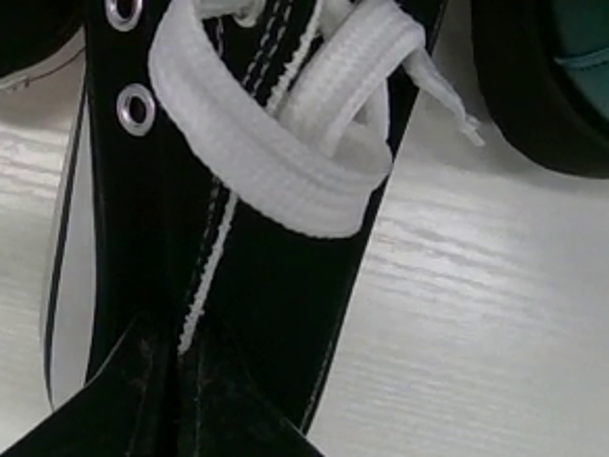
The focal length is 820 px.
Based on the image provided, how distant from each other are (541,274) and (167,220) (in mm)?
168

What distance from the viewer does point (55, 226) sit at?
0.232 metres

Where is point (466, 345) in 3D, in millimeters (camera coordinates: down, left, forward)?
(36, -49, 259)

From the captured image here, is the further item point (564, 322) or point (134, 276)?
point (564, 322)

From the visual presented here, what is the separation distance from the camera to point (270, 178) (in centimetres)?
11.3

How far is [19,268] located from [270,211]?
14.0cm

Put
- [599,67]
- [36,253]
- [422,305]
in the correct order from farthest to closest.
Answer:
1. [422,305]
2. [36,253]
3. [599,67]

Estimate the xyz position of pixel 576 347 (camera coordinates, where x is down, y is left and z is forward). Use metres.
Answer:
(0.037, -0.085, 0.266)

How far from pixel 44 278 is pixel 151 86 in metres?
0.127

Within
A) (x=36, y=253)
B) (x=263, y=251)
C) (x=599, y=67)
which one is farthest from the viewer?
(x=36, y=253)

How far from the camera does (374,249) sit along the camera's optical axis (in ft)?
0.826

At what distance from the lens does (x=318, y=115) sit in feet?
0.378

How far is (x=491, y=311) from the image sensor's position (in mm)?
260

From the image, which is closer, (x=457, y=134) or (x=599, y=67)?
(x=599, y=67)

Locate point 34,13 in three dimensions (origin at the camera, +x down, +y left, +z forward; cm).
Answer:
(-4.6, 5.7, 16.9)

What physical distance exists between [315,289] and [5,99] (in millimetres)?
138

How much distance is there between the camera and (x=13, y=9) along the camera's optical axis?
0.536ft

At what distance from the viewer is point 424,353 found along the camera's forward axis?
0.256 m

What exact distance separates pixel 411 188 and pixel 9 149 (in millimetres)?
121

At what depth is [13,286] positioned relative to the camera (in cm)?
23.1

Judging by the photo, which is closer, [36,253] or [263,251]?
[263,251]

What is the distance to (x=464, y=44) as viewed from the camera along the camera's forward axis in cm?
25.0

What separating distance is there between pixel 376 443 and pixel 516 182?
0.091 metres
